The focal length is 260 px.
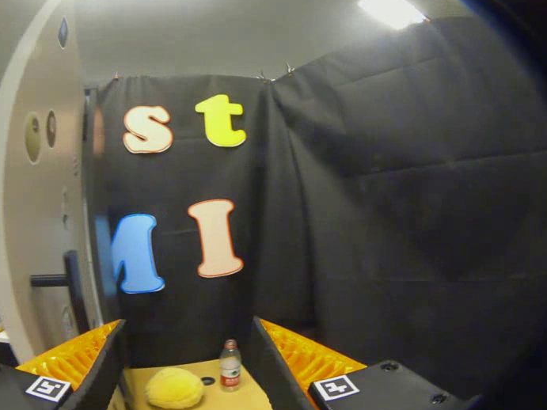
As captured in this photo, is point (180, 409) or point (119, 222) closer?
point (180, 409)

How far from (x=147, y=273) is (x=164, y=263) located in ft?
0.248

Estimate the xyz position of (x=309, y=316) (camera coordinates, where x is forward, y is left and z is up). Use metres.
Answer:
(0.904, -0.165, -0.475)

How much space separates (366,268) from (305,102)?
2.619 ft

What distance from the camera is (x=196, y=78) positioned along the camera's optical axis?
1088mm

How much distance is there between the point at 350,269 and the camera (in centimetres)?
85.3

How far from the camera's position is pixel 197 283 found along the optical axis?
2.861 feet

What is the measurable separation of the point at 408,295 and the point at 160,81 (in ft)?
4.565

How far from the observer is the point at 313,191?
98.7 cm

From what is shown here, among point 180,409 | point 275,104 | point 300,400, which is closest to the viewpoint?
point 300,400

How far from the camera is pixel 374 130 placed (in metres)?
0.848

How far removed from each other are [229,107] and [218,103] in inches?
2.28

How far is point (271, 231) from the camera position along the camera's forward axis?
3.261 ft

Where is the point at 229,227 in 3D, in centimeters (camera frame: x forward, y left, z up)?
(96.7, 16.3, -9.7)

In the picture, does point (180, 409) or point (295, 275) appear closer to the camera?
point (180, 409)

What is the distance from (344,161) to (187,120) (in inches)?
26.11

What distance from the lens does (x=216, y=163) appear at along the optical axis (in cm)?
101.4

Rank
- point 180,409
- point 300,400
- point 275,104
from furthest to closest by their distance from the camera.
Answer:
point 275,104 > point 180,409 > point 300,400

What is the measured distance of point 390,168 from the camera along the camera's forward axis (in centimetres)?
80.4

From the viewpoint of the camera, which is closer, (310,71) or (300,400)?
(300,400)

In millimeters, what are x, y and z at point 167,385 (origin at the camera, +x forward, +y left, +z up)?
(464, 226, -530)

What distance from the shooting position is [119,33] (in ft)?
3.173

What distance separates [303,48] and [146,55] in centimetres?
94.2
